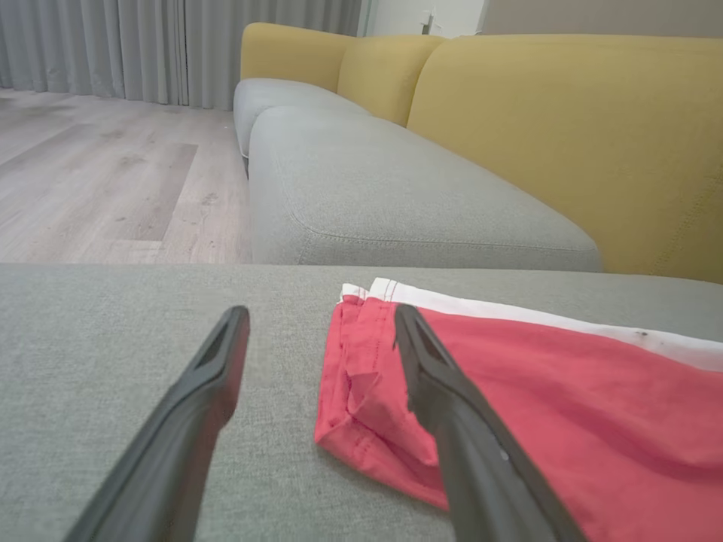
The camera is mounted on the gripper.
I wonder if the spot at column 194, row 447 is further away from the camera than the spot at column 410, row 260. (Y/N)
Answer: N.
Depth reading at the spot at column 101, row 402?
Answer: 158 millimetres.
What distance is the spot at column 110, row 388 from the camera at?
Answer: 165 millimetres.
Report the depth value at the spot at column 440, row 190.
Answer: 641 millimetres.
